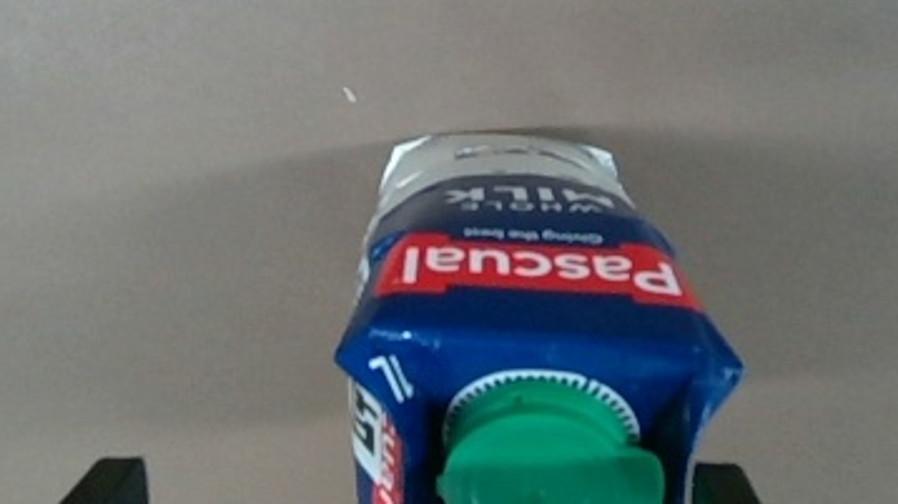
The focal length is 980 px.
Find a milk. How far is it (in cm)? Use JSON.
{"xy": [522, 475], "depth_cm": 15.2}
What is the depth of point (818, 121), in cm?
33.8
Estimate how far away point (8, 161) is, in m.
0.34
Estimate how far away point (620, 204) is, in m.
0.21
